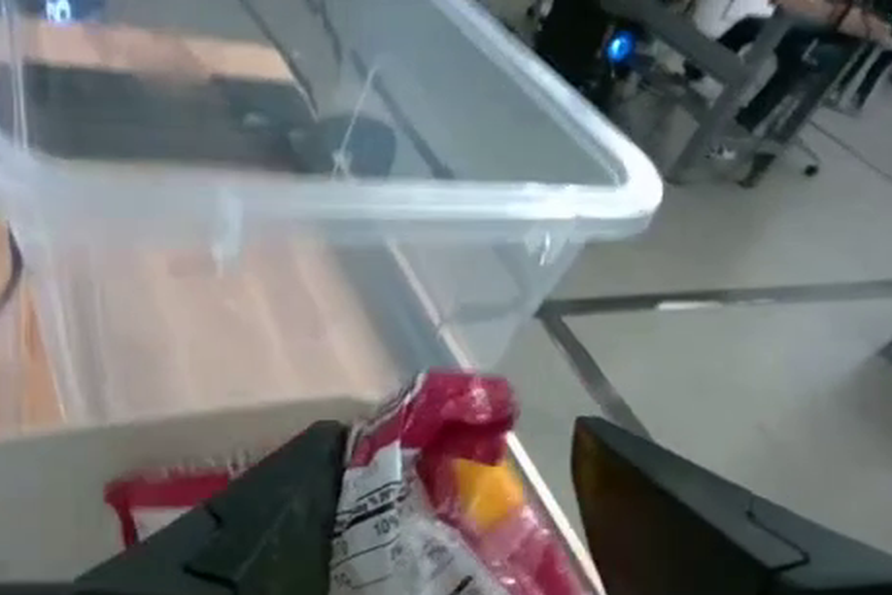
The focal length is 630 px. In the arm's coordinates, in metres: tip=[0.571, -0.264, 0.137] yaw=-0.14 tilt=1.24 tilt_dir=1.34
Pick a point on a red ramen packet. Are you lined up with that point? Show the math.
Red ramen packet: pixel (438, 512)
Where the gripper would land if lowered straight down: (467, 460)
Offset right in the image: about -0.005 m
Offset up in the image: about -0.010 m
Image right, in the arm's axes = (cos(yaw), sin(yaw)) = (cos(-0.14), sin(-0.14)) = (0.990, -0.140)
Image up, in the arm's axes = (-sin(yaw), cos(yaw)) = (0.140, 0.990)
Move = offset right * image right + offset up * image up = -0.005 * (0.990, -0.140) + (-0.010) * (0.140, 0.990) = (-0.006, -0.009) m
New position = tip + move = (0.571, -0.264) + (-0.006, -0.009) = (0.565, -0.273) m
Length of the move = sqrt((-0.006)^2 + (-0.009)^2) = 0.011 m
Lined up (within 0.02 m)? 0.011 < 0.02, so yes
